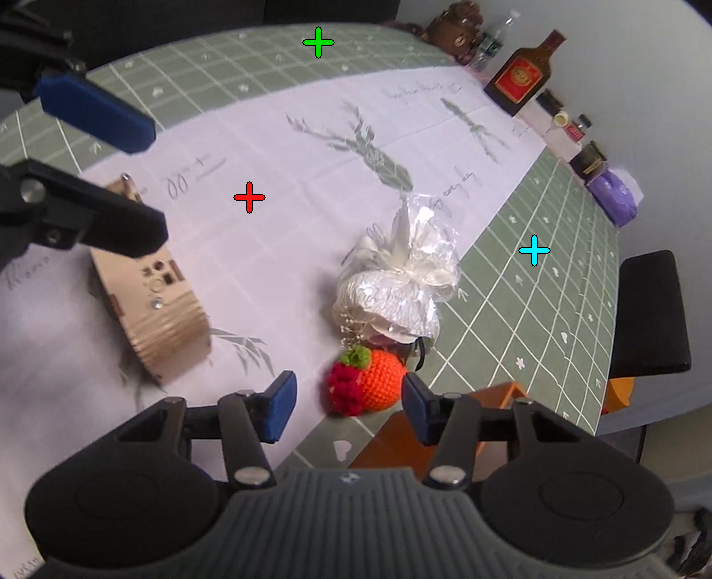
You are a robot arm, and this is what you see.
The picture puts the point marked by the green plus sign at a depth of 44.2 cm.
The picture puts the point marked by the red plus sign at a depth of 26.8 cm.
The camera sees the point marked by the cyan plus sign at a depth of 41.2 cm.
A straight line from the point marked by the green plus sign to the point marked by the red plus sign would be 39.4 cm long.
